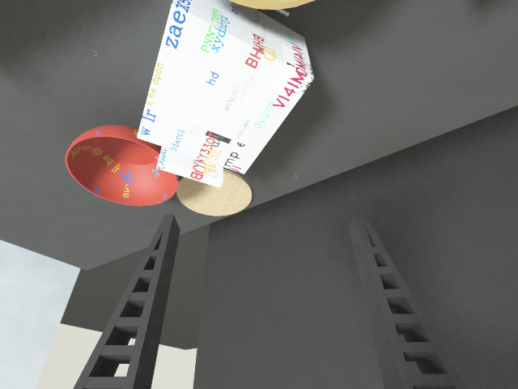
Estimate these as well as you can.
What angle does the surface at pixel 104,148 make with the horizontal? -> 38 degrees
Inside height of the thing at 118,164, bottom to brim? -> 3.8 cm
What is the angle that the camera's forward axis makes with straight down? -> 52 degrees
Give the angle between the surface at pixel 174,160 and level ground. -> 80 degrees
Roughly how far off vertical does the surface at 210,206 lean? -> 90 degrees
